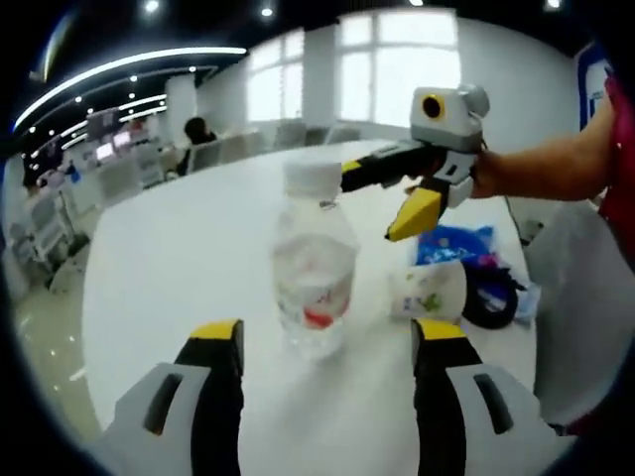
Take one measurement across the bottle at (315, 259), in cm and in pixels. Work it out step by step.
Real span ≈ 5.1 cm
Edges: (273, 254), (354, 265)
Span in the image = √((354 - 273)² + (265 - 254)²) = 82 px
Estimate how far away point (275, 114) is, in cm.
332.8
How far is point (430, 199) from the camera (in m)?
0.141
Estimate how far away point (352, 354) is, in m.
0.183
